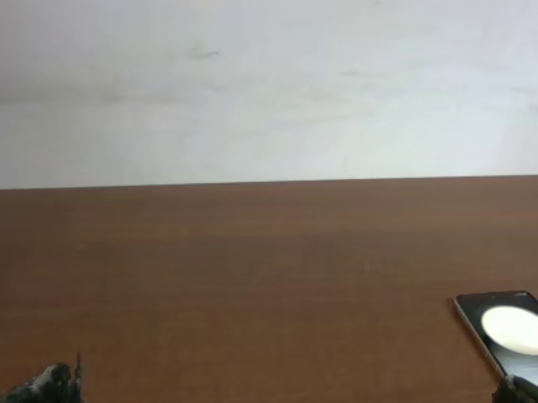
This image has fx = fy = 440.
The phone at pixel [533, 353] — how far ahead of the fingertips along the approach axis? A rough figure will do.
0.19 m
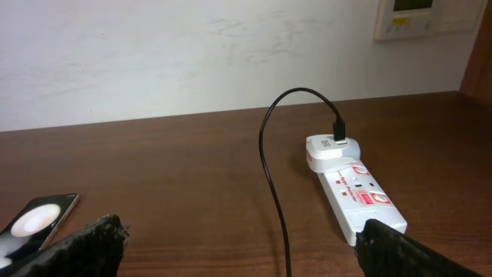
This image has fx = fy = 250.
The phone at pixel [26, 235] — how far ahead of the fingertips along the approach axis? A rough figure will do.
0.16 m
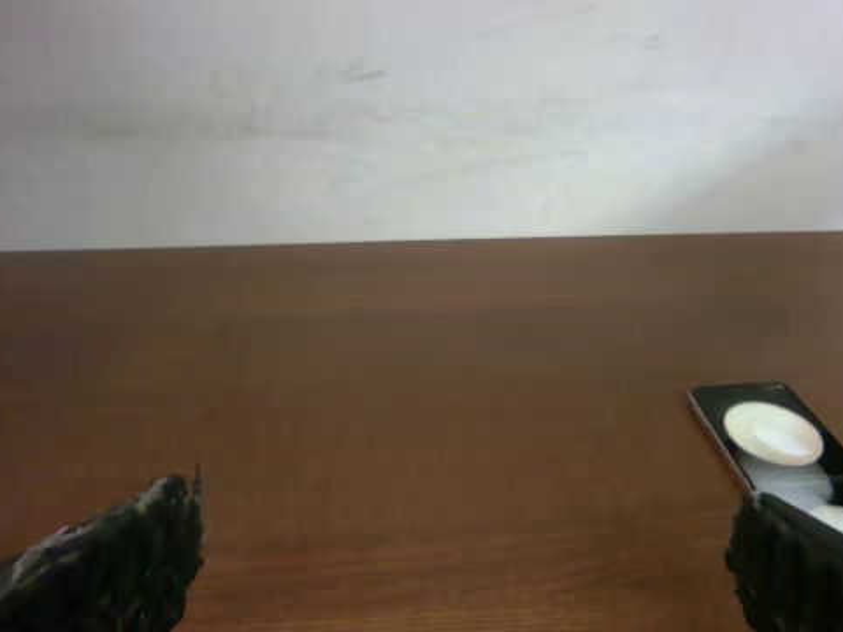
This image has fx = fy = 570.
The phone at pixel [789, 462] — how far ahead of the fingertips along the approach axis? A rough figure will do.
0.19 m
